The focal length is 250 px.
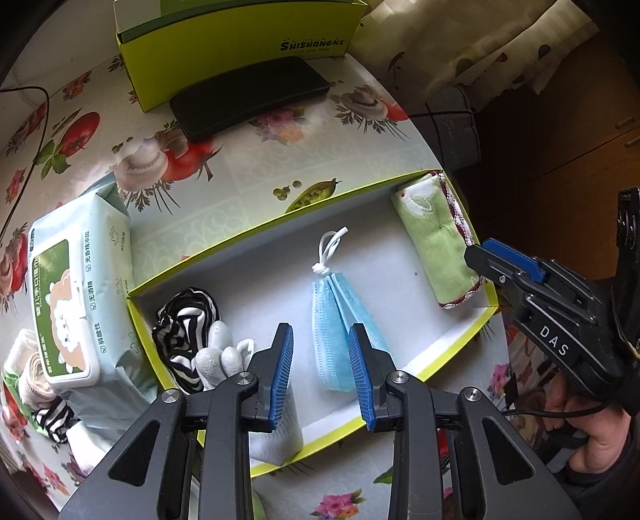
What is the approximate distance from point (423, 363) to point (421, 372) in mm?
13

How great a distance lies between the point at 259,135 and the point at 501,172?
809 mm

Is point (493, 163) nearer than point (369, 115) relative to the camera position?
No

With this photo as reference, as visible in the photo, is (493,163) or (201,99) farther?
(493,163)

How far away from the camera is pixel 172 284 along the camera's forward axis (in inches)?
5.89

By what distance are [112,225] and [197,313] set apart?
88mm

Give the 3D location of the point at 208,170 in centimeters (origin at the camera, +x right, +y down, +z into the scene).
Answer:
(-9.4, -8.4, 18.4)

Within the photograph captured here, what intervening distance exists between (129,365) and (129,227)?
0.351 feet

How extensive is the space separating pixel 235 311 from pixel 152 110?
23.1 cm

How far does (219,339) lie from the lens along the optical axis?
0.141 metres

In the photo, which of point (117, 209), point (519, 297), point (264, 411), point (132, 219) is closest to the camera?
point (264, 411)

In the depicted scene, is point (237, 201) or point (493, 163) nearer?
point (237, 201)

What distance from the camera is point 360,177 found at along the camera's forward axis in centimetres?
21.7

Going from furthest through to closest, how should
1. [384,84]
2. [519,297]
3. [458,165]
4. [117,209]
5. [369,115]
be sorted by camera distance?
[458,165] > [384,84] > [369,115] > [117,209] > [519,297]

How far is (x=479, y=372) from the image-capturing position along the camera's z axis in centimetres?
22.5

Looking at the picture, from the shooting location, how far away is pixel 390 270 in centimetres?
20.6

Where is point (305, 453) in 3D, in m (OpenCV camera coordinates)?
(-0.009, 0.130, 0.138)

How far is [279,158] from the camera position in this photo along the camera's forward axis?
0.660 ft

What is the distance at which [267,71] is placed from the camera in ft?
0.669

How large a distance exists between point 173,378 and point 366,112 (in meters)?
0.314

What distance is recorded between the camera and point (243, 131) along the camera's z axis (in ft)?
0.645

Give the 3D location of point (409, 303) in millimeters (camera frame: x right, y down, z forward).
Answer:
(81, 31, 207)

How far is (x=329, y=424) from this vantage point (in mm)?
165
